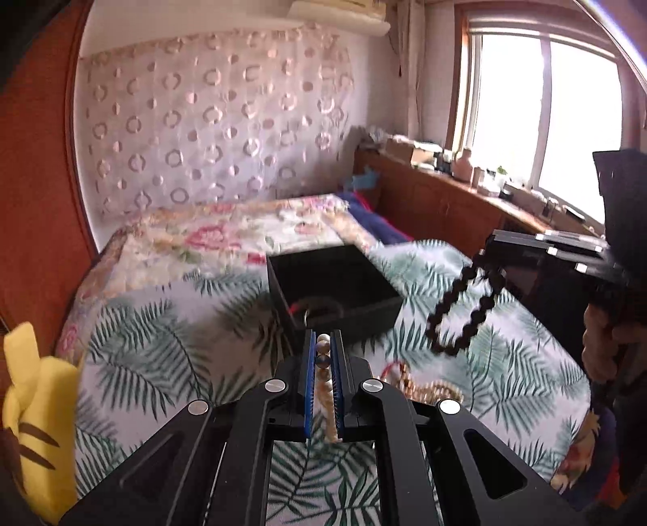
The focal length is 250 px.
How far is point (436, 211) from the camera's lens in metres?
1.464

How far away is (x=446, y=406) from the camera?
0.063 meters

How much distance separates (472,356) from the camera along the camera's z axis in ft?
0.865

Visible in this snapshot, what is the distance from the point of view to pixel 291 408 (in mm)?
73

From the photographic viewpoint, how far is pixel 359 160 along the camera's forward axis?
2.089m

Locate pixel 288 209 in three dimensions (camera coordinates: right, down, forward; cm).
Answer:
(-19.0, -35.7, 131.5)

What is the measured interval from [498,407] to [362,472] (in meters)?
0.173

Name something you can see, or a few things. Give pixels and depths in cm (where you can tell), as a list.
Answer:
- wooden cabinet (445, 202): 138.3 cm
- pearl necklace (323, 363)
- black open box (335, 291): 34.4 cm
- palm-leaf cloth (161, 343): 24.5 cm
- yellow plush toy (28, 408)

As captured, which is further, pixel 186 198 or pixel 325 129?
pixel 325 129

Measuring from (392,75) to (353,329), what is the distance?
253.9 centimetres

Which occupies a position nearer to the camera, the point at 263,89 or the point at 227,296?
the point at 227,296

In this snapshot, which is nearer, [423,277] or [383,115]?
[423,277]

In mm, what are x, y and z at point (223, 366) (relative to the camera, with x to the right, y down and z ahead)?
(-105, 96, 237)

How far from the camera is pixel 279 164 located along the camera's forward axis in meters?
1.917

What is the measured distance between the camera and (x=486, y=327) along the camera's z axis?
1.003 ft

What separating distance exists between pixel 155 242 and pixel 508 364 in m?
1.249

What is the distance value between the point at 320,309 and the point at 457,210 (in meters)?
1.371

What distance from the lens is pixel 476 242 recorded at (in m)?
1.241
